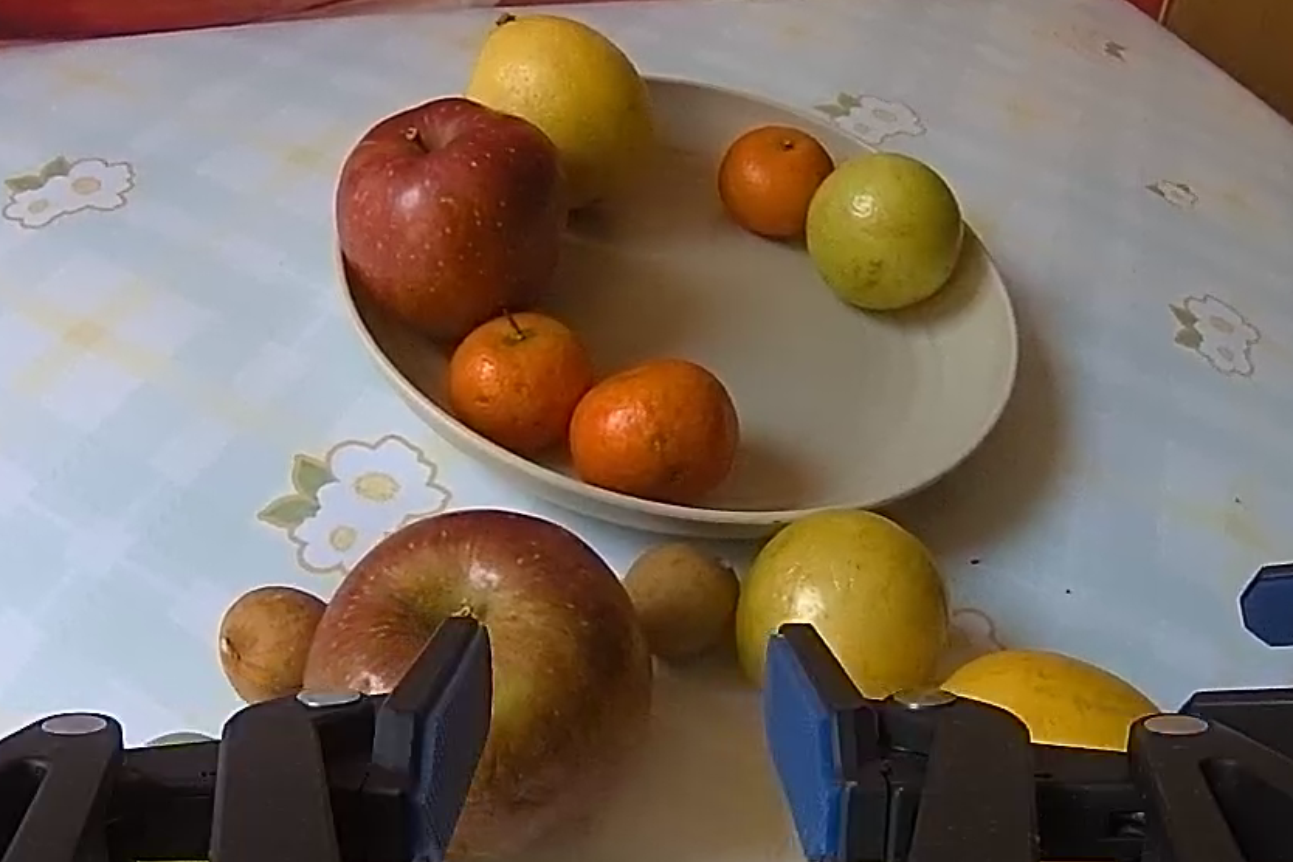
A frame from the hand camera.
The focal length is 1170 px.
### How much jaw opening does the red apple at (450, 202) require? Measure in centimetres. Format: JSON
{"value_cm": 5.9}

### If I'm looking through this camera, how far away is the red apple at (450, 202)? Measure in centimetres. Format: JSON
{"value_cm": 27.3}

